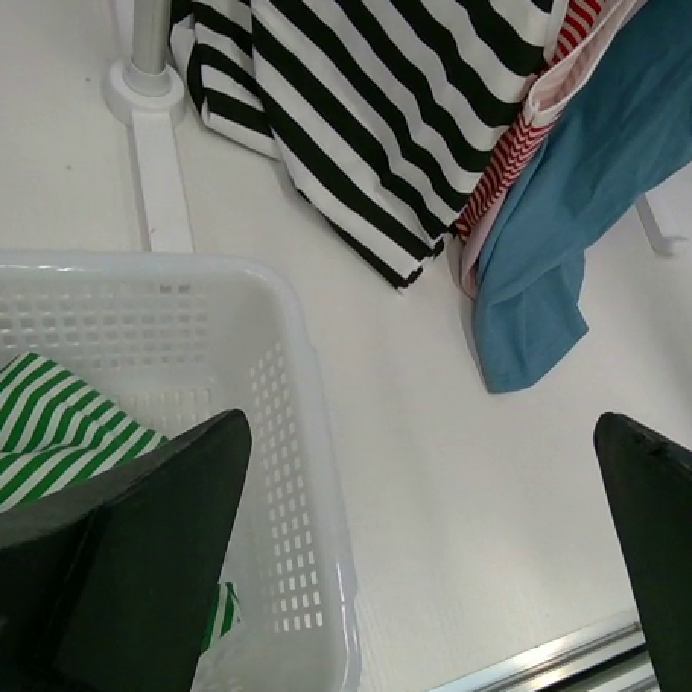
Query: Along the gripper's forward direction, how far do the fingertips have left to the blue garment located at column 639, row 120?
Options: 0.210 metres | 0.362 metres | 0.122 metres | 0.071 metres
Result: 0.362 metres
Query: Project the fingertip-to-fabric located at column 382, row 85 vector onto the approach axis: how long is it?
Options: 0.367 metres | 0.196 metres | 0.105 metres
Result: 0.367 metres
Query: left or right of the gripper, the green-striped garment located at column 31, row 432?
Options: left | right
Result: left
